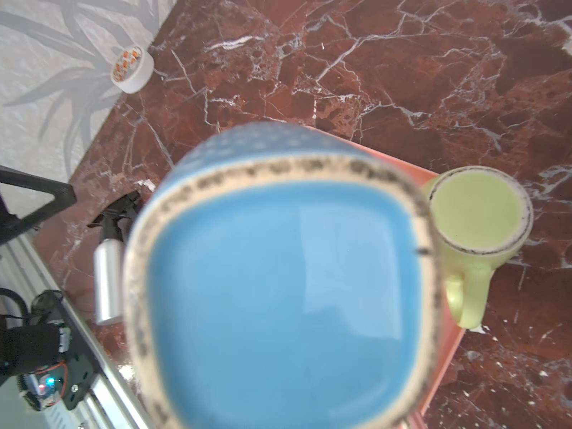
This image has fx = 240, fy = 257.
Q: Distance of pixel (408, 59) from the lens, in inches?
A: Roughly 12.5 inches.
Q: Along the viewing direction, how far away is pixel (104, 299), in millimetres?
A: Somewhere near 331 millimetres.
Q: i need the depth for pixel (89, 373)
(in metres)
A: Close to 0.352 metres.
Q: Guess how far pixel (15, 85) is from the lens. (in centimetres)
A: Depth: 44.8 centimetres.
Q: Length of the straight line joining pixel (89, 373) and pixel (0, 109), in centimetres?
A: About 48.8 centimetres, straight-line.
